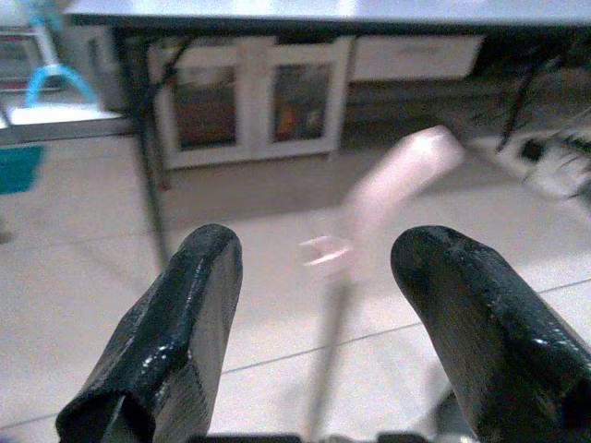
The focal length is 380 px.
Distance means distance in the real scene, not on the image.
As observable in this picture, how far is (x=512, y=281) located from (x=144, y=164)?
0.736 metres

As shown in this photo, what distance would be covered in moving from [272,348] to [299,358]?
0.066m

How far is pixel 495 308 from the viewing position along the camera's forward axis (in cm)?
6.5

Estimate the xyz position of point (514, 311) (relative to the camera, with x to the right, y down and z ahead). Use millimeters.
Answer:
(37, 15, 63)

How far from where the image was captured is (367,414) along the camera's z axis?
0.782 metres

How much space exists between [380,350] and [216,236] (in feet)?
2.878

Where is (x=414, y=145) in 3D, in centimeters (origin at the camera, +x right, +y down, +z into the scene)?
(7.0, -4.4, 22.1)

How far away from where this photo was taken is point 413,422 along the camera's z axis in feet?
2.548

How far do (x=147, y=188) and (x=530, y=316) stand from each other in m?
0.762

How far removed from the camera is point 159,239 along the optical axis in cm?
79.8

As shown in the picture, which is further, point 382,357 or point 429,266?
point 382,357

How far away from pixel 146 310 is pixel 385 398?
857mm

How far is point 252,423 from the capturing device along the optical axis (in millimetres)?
756

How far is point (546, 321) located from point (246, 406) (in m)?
0.820

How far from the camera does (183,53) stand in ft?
2.236

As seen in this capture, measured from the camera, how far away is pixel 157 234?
2.594 ft

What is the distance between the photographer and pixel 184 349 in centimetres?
6.0

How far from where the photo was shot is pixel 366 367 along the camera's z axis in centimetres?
85.3

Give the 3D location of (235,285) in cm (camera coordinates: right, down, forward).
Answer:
(-1.5, 1.7, 9.6)
